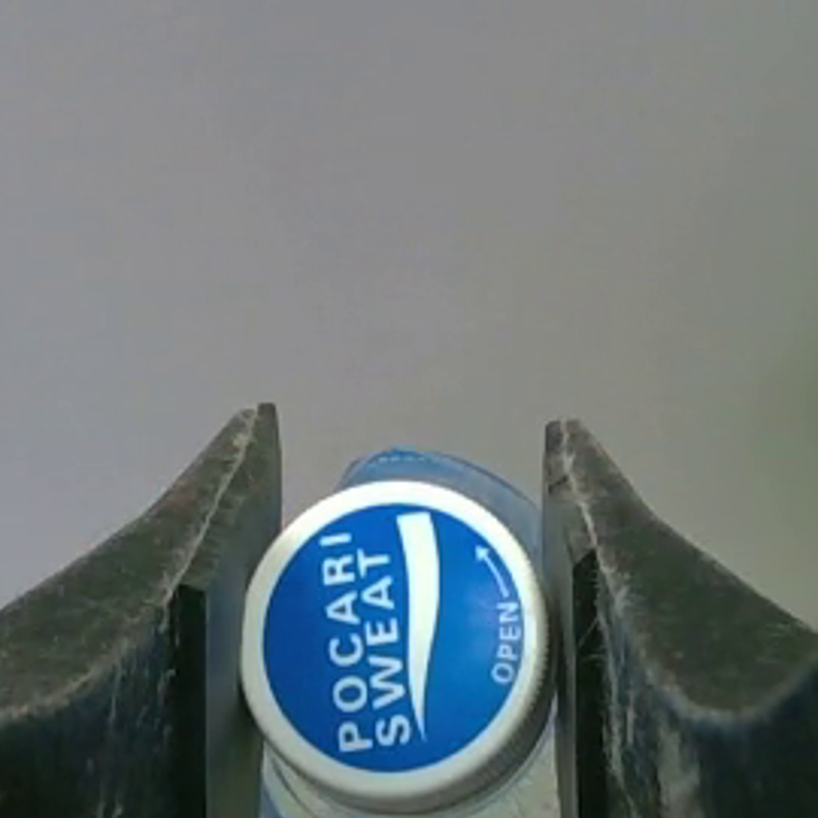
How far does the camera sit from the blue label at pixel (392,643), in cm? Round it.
Roughly 11 cm.
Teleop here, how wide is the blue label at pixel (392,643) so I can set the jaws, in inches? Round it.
Close to 1 in.
